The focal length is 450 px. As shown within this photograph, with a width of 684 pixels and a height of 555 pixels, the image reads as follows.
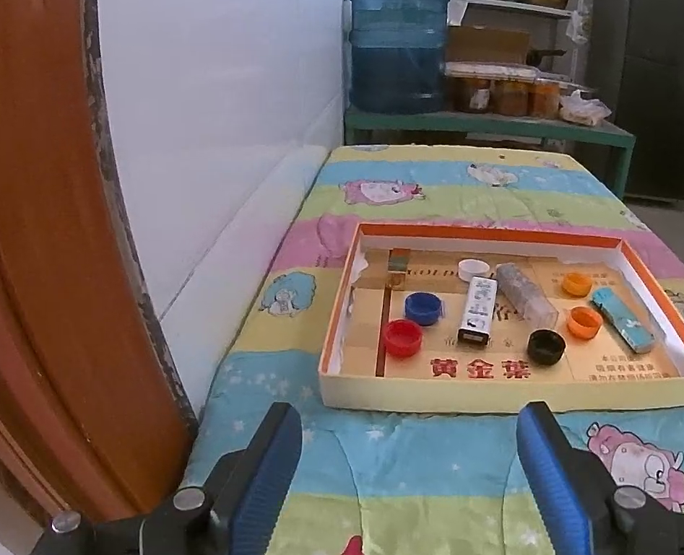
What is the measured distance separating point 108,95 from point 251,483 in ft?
0.668

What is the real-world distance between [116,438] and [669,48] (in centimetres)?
240.6

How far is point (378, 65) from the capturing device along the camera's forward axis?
107.3 cm

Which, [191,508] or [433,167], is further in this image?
[433,167]

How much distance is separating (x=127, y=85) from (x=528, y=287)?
33.9 centimetres

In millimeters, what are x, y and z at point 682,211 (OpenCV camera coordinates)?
(1806, -386, 1855)

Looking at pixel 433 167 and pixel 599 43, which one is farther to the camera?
pixel 599 43

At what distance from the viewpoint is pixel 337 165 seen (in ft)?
2.480

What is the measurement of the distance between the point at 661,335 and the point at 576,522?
35.7 centimetres

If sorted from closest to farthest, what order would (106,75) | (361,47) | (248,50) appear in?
1. (106,75)
2. (248,50)
3. (361,47)

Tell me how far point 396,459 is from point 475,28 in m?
1.188

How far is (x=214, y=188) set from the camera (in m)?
0.342

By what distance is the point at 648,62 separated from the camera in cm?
155.0

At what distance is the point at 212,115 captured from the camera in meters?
0.327

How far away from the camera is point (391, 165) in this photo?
0.749 metres

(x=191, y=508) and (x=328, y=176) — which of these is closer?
(x=191, y=508)

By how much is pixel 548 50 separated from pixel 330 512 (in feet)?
8.121

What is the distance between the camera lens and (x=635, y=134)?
175.7 centimetres

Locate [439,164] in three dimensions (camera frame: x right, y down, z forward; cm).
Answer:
(16.6, -19.7, 74.3)

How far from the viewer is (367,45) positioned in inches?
41.38

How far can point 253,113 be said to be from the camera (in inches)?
16.51

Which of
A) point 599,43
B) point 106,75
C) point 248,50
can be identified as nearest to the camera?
point 106,75

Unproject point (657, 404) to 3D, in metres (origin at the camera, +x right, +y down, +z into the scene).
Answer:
(0.229, 0.094, 0.256)
